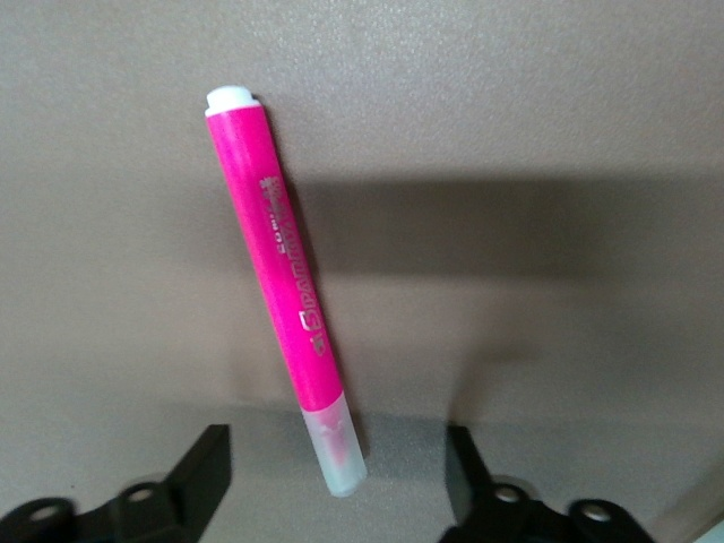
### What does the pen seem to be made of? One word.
Plastic

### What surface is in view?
A plain, lightly textured grey surface

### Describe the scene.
A bright pink marker with a white end and a translucent cap lies on a plain grey surface. Two black gripper fingers reach in from the bottom corners, and soft shadows fall across the right side.

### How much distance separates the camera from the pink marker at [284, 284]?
12.9 cm

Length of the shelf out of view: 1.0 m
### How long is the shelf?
The shelf is 1.0 m long.

